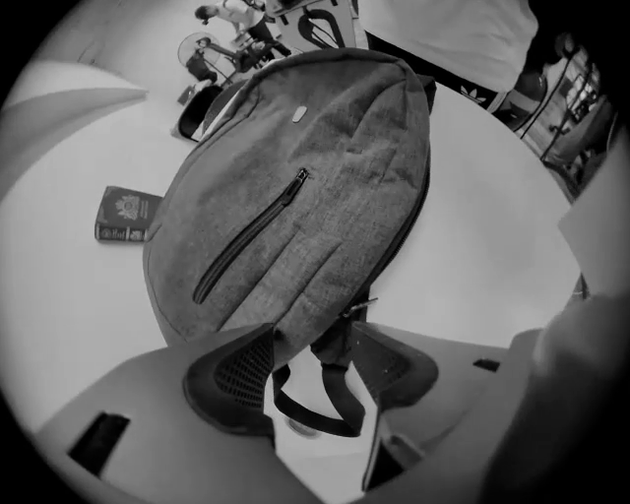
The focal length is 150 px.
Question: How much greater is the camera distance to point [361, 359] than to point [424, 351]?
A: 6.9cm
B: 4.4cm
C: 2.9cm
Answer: C: 2.9cm

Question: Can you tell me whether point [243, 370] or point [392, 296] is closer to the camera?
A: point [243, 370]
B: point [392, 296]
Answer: A: point [243, 370]

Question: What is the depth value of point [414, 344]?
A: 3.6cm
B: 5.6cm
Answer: B: 5.6cm

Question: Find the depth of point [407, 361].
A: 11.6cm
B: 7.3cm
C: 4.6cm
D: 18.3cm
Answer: C: 4.6cm

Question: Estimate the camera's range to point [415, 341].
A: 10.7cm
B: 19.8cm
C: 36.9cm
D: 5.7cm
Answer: D: 5.7cm

